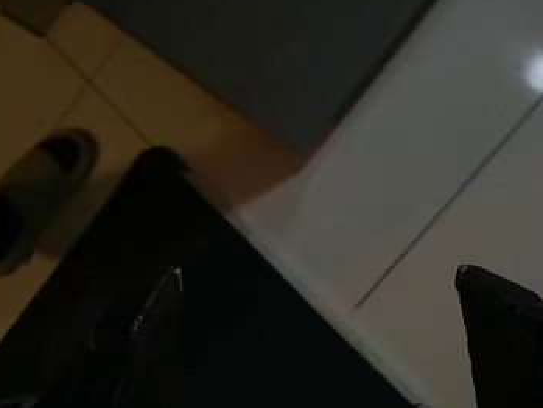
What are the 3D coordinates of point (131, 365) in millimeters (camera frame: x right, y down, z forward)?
(-17, 20, 79)

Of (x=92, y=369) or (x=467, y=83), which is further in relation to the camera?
(x=467, y=83)

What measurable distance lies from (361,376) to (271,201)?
232mm

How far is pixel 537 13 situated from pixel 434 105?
0.14 m

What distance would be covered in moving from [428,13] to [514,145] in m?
0.18

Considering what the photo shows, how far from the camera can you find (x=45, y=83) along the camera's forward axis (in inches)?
40.75

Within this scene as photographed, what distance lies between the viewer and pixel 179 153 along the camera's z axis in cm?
84.8

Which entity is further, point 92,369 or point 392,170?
point 392,170

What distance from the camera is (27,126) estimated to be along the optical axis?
40.90 inches

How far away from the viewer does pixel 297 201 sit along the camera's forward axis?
2.470 feet

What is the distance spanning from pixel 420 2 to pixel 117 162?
0.47 meters

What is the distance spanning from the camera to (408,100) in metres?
0.71

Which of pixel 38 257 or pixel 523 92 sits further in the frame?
pixel 38 257

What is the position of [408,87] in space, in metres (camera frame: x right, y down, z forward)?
(0.154, -0.131, 0.716)

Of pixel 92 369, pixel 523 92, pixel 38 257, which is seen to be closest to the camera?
pixel 92 369

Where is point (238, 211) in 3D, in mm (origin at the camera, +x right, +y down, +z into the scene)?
(-41, 8, 782)

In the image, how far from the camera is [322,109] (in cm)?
72.4

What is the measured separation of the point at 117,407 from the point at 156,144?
827 mm

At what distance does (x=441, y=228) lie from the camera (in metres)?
0.68

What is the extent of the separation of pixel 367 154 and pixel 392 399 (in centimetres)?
27.0

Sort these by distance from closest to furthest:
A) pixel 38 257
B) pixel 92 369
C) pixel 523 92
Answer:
pixel 92 369 < pixel 523 92 < pixel 38 257

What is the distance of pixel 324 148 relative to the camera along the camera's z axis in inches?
29.49

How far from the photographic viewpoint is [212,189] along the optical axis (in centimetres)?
80.7
